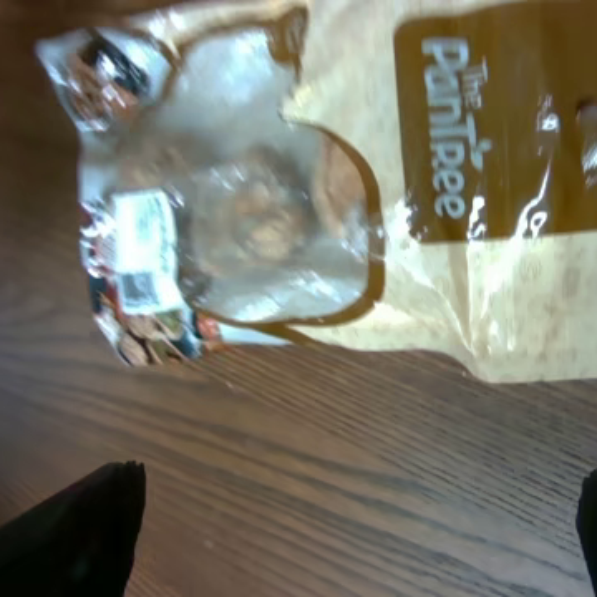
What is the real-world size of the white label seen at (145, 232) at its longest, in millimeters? 51
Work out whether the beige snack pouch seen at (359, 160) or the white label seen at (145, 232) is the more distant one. white label
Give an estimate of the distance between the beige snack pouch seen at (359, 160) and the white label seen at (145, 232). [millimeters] 100
